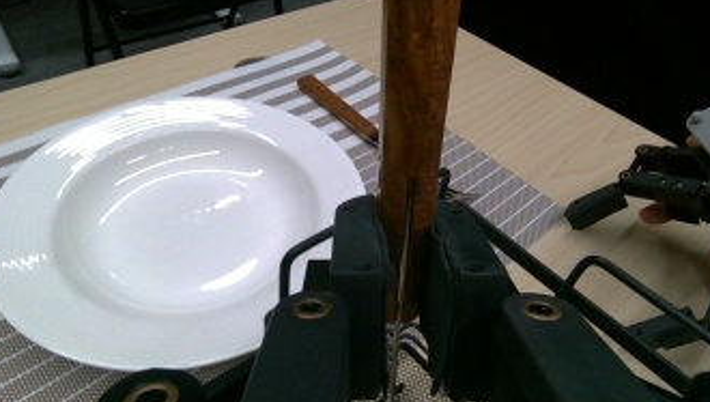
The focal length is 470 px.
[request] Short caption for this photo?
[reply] Gripper holding a wooden handle beside a white plate
[request] distance camera the brown handle at pixel (422, 87)
Roughly is fine.
[reply] About 8 cm from the camera.
[request] How far does the camera sit from the spot at (3, 243)? Roughly is fine.
[reply] Roughly 24 cm from the viewpoint.
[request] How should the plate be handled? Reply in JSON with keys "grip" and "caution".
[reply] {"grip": "hold it firmly by the rim and keep it level", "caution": "set it down gently, as it could chip or break"}
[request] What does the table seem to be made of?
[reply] It seems to be made of light-coloured wood or a wood-look laminate.
[request] How far away does the spot at (26, 74) sit from the point where this was shot? Roughly is fine.
[reply] It's roughly 144 cm from the lens.
